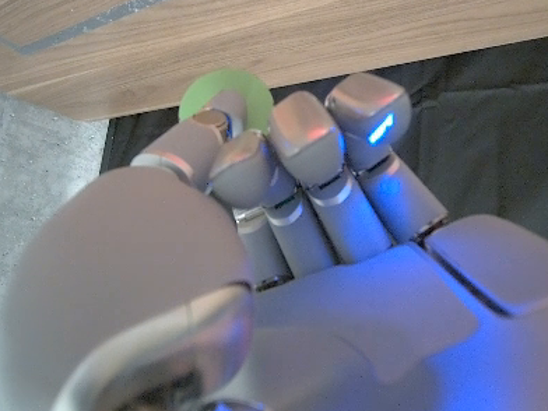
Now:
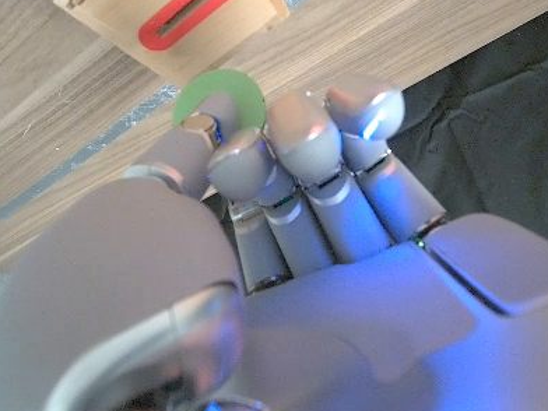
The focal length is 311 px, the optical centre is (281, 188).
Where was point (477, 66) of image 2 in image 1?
[468, 66]
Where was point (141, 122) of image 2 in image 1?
[142, 11]
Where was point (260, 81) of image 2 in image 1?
[249, 10]
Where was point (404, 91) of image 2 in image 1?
[396, 67]
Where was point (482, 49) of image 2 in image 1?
[480, 52]
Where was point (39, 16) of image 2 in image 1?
out of view
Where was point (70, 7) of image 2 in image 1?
out of view
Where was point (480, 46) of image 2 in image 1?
[476, 48]
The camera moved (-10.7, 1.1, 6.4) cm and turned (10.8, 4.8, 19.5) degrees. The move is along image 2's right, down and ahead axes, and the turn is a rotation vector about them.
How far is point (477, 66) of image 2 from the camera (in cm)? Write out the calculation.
Match in image 1: (468, 66)
Lens distortion: small, but non-square pixels can throw off triangulation
Depth by eye ≈ 47.1 cm
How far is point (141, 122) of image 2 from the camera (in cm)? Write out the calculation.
Match in image 1: (142, 11)
Lens distortion: small, but non-square pixels can throw off triangulation
Depth by eye ≈ 35.6 cm
